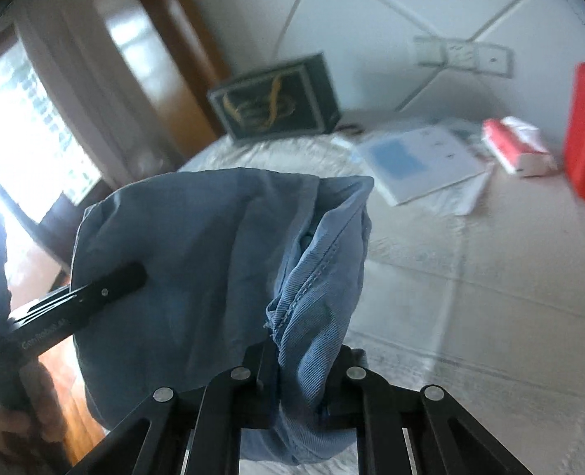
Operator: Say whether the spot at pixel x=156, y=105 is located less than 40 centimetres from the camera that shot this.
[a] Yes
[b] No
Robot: b
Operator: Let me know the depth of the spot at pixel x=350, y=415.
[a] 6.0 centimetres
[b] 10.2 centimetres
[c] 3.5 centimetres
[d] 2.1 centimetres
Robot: a
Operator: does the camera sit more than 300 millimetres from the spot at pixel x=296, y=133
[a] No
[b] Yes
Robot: b
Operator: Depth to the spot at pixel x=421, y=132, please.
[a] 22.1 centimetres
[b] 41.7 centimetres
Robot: b
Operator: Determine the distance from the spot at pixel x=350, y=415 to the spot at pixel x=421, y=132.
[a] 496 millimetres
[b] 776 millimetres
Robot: a
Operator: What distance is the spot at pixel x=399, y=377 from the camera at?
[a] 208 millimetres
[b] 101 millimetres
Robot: a
